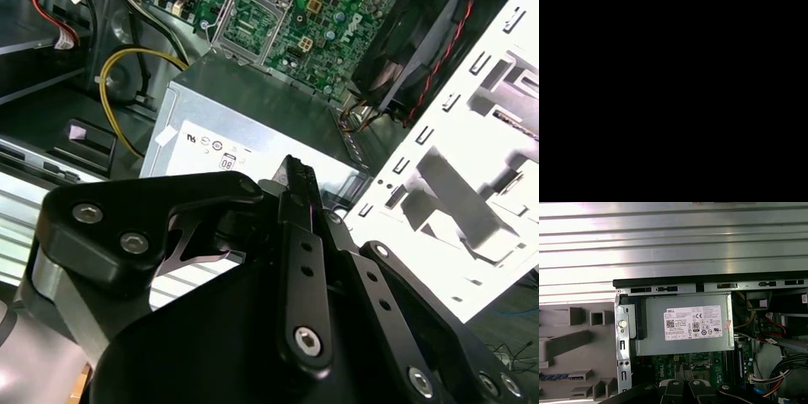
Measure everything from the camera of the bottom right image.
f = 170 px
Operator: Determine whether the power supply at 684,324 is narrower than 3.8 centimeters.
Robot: Nope.
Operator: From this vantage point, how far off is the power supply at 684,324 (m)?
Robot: 0.224 meters.
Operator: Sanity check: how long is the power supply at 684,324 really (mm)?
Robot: 116 millimeters.
